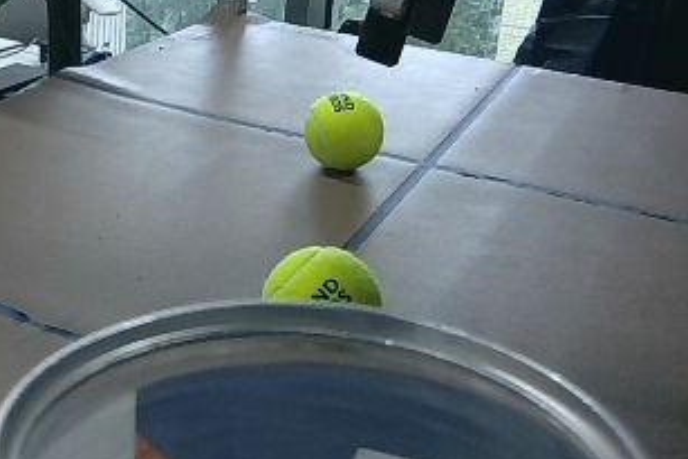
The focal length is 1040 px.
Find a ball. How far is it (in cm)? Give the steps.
Pixel: (326, 274)
Edges: (271, 271), (376, 277)
Size in pixels = sqrt((376 - 271)^2 + (277 - 271)^2) = 105 px
Physical size: about 5.9 cm
Depth = focal length * physical size / size in pixels = 1040 * 5.9 / 105 = 58.4 cm
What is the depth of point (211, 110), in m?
1.02
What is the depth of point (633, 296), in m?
0.70
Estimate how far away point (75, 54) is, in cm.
125.1
